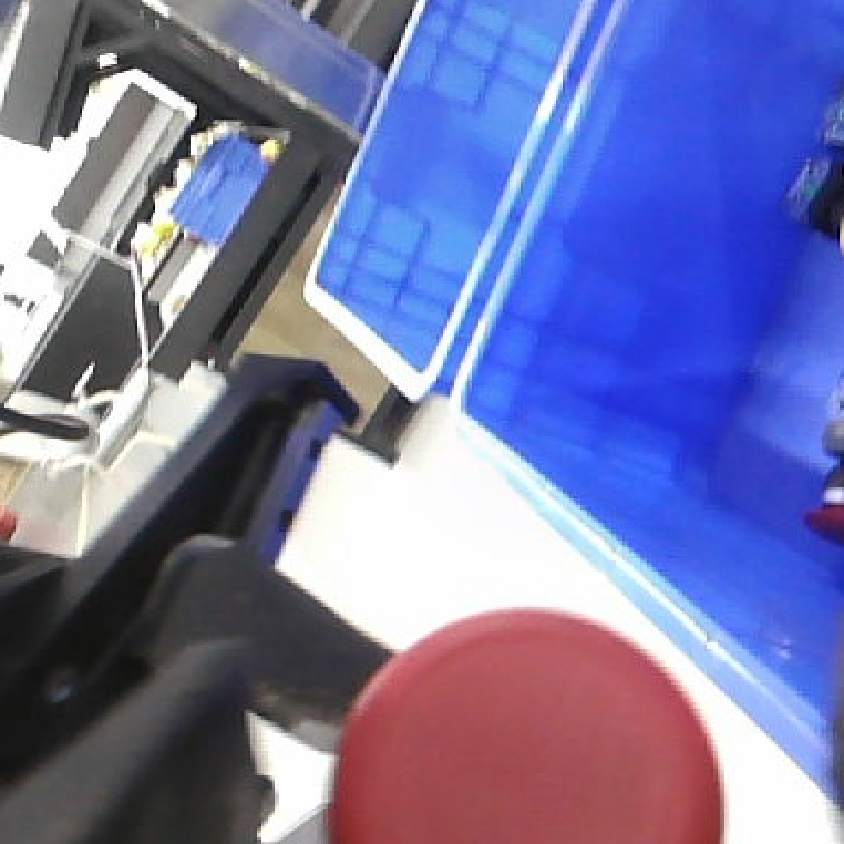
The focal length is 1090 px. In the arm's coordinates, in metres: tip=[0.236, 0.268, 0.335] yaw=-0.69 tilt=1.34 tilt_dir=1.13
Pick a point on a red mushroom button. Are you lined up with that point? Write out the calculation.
Red mushroom button: at (528, 789)
Spot straight below the gripper: (548, 710)
Error right in the image ~ 0.005 m
Error up in the image ~ -0.014 m
Image right, in the arm's axes = (cos(yaw), sin(yaw)) = (cos(-0.69), sin(-0.69)) = (0.771, -0.637)
Image up, in the arm's axes = (-sin(yaw), cos(yaw)) = (0.637, 0.771)
Move = error right * image right + error up * image up = 0.005 * (0.771, -0.637) + (-0.014) * (0.637, 0.771) = (-0.005, -0.014) m
New position = tip + move = (0.236, 0.268) + (-0.005, -0.014) = (0.231, 0.254) m
Distance to move = sqrt((-0.005)**2 + (-0.014)**2) = 0.015 m
Lined up (within 0.02 m)? 0.015 < 0.02, so yes
